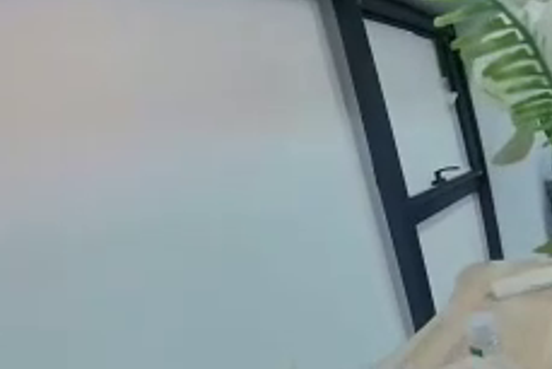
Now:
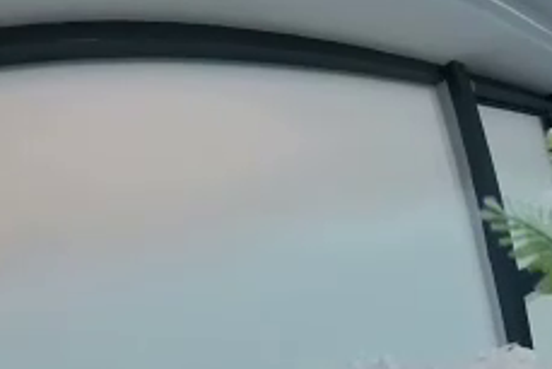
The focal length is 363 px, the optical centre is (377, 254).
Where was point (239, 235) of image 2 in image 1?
[80, 167]
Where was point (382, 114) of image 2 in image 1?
[254, 25]
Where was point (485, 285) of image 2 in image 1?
[375, 218]
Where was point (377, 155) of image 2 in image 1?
[248, 70]
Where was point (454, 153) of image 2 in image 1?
[338, 73]
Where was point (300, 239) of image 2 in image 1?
[155, 168]
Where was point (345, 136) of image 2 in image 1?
[210, 47]
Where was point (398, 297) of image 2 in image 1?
[278, 230]
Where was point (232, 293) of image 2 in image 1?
[76, 237]
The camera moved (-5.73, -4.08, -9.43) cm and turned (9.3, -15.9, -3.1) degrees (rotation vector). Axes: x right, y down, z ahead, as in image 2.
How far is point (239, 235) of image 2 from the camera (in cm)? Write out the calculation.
Match in image 1: (80, 167)
Lens distortion: too large to triangulate
Estimated depth ≈ 82.0 cm
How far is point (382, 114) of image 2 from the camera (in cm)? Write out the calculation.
Match in image 1: (254, 25)
Lens distortion: too large to triangulate
Estimated depth ≈ 113.7 cm
